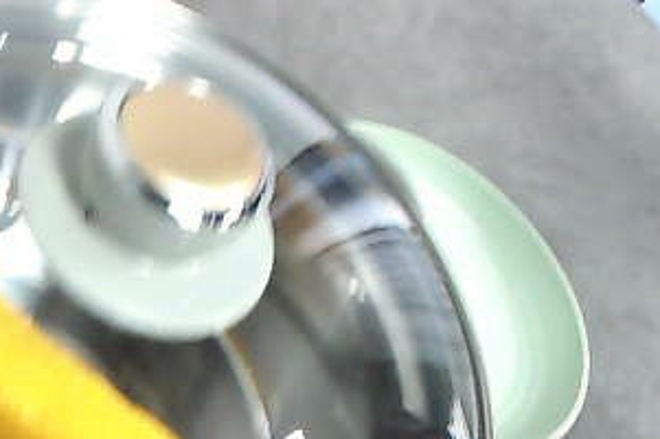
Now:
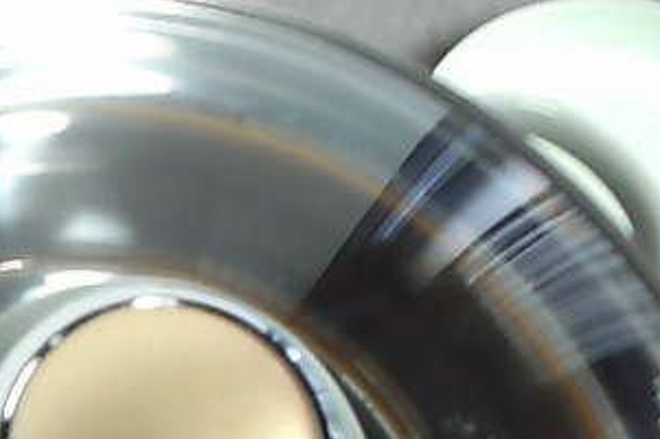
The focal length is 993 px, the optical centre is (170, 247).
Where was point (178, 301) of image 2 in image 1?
[196, 103]
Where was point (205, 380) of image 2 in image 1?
[211, 134]
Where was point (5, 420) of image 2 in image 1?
[116, 127]
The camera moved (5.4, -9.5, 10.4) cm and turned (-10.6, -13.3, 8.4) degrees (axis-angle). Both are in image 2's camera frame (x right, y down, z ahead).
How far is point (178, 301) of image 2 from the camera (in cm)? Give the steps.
Match in image 1: (196, 103)
Lens distortion: small
Without the rotation = (196, 103) rotated by (10.6, 13.3, -8.4) degrees = (401, -120)
Parallax in y = -120 - 301 = -421 px
Pixels from centre = -120 - 247 = -367 px
Depth = (focal length × move down - pixels from centre × move ahead) / parallax = (993 × (-9.5) - (-367) × 10.4) / (-421) = (-9433.5 - (-3816.8)) / (-421) = -5616.7 / (-421) = 13.3 cm
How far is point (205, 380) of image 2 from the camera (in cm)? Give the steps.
Match in image 1: (211, 134)
Lens distortion: small
Without the rotation = (211, 134) rotated by (10.6, 13.3, -8.4) degrees = (422, -89)
Parallax in y = -89 - 380 = -469 px
Pixels from centre = -89 - 247 = -336 px
Depth = (focal length × move down - pixels from centre × move ahead) / parallax = (993 × (-9.5) - (-336) × 10.4) / (-469) = (-9433.5 - (-3494.4)) / (-469) = -5939.1 / (-469) = 12.7 cm
